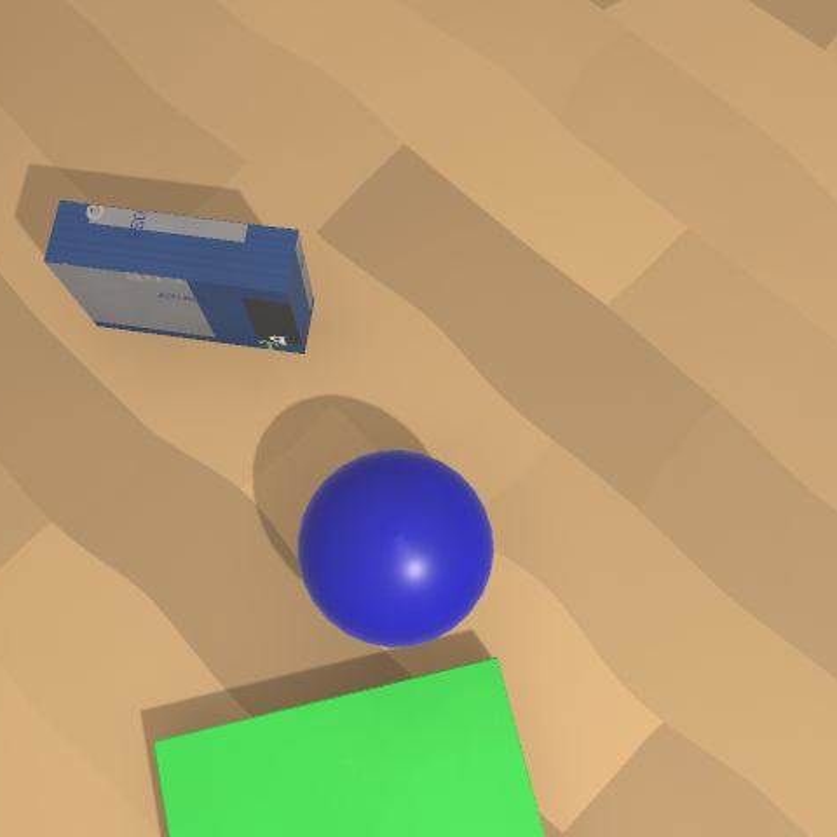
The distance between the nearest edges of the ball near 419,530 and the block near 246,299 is 2.2 inches.
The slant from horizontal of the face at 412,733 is 0 degrees.
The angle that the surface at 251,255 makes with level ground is 0 degrees.
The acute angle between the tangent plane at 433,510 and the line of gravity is 65 degrees.
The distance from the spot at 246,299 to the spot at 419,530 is 4.1 inches.
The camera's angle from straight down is 16 degrees.
